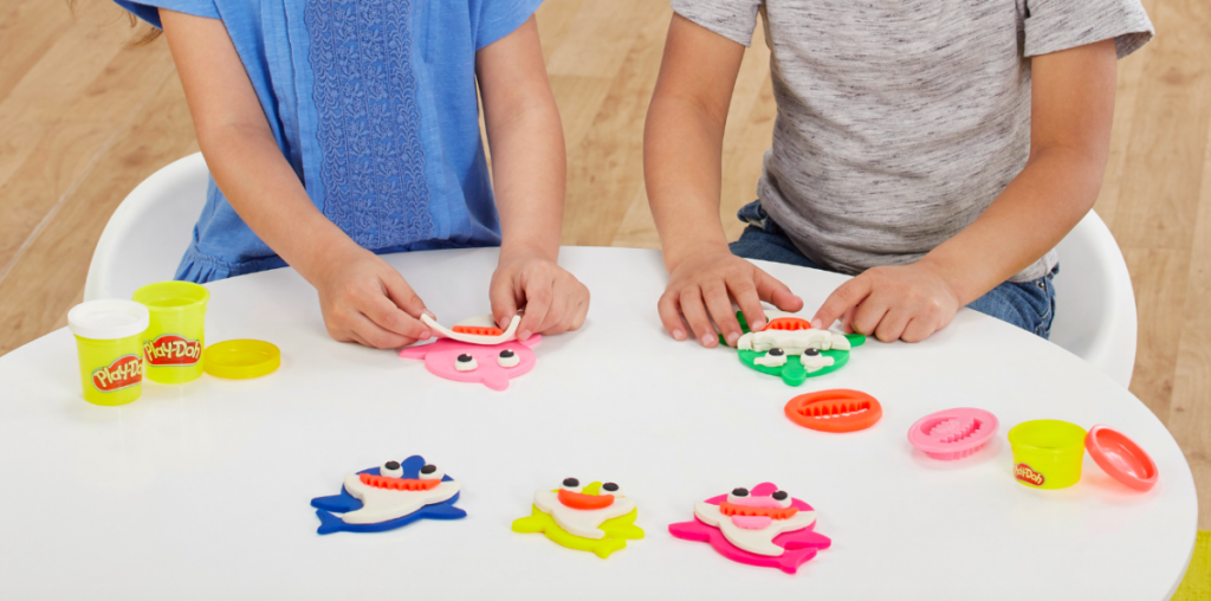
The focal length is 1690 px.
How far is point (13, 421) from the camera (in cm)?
130.6
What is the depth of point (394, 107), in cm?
167.3
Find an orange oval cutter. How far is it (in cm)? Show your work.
Position in the image: (835, 411)
Endpoints: (787, 409), (881, 411)
Size in the image = sqrt((881 - 787)^2 + (411 - 409)^2) = 94 px
Physical size ≈ 7.5 cm
Depth = focal length * physical size / size in the image = 1690 * 7.5 / 94 = 134.8 cm
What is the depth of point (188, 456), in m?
1.267
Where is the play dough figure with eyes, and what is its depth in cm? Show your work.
Position in the image: (756, 528)
Endpoints: (669, 524), (830, 541)
Size in the image = sqrt((830 - 669)^2 + (541 - 524)^2) = 162 px
Physical size ≈ 11.3 cm
Depth = focal length * physical size / size in the image = 1690 * 11.3 / 162 = 117.9 cm
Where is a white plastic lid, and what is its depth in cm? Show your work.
Position in the image: (108, 318)
Endpoints: (68, 321), (150, 317)
Size in the image = sqrt((150 - 68)^2 + (321 - 317)^2) = 82 px
Physical size ≈ 6.5 cm
Depth = focal length * physical size / size in the image = 1690 * 6.5 / 82 = 134.0 cm
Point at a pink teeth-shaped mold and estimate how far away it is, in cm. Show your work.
Position in the image: (953, 433)
Endpoints: (908, 440), (998, 424)
Size in the image = sqrt((998 - 908)^2 + (440 - 424)^2) = 91 px
Physical size ≈ 6.9 cm
Depth = focal length * physical size / size in the image = 1690 * 6.9 / 91 = 128.1 cm
